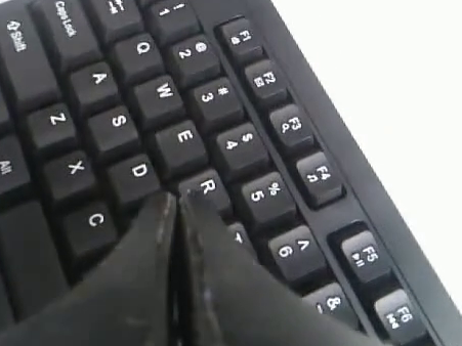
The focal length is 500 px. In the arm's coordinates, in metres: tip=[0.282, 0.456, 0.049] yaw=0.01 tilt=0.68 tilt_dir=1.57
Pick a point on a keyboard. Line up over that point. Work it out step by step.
Keyboard: pixel (147, 75)
Going straight down, the gripper lands at: (168, 263)
Gap right in the picture ≈ -0.009 m
Gap up in the picture ≈ 0.065 m
Picture right, in the arm's axes = (cos(yaw), sin(yaw)) = (cos(0.01), sin(0.01)) = (1.000, 0.010)
Picture up, in the arm's axes = (-sin(yaw), cos(yaw)) = (-0.010, 1.000)
Move = gap right * picture right + gap up * picture up = -0.009 * (1.000, 0.010) + 0.065 * (-0.010, 1.000) = (-0.010, 0.065) m
Target = tip + move = (0.282, 0.456) + (-0.010, 0.065) = (0.272, 0.521) m
Length of the move = sqrt((-0.010)^2 + 0.065^2) = 0.066 m
Lined up to begin with (within 0.02 m)? 0.066 >= 0.02, so no
